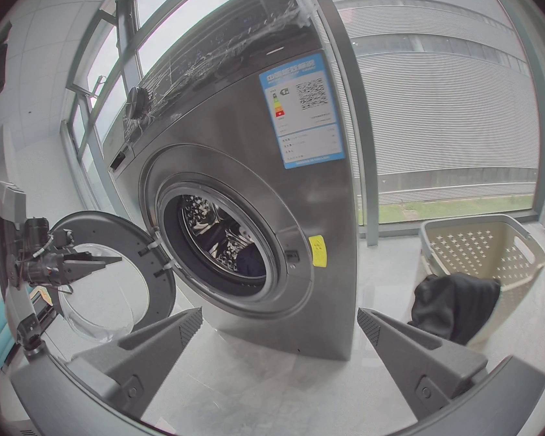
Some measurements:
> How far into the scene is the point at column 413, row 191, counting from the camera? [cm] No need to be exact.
Roughly 78cm from the viewpoint.
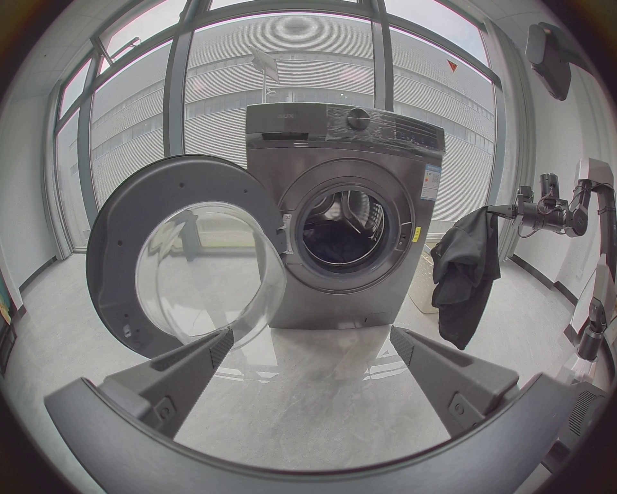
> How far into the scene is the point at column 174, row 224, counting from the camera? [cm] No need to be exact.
Roughly 22cm from the viewpoint.
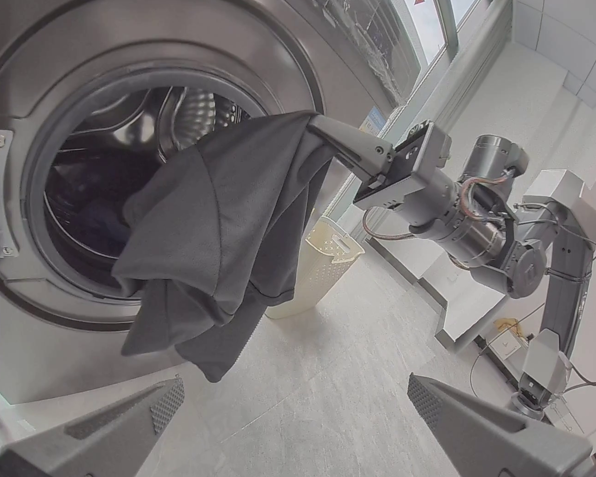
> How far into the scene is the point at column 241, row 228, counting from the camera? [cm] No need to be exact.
Roughly 16cm from the viewpoint.
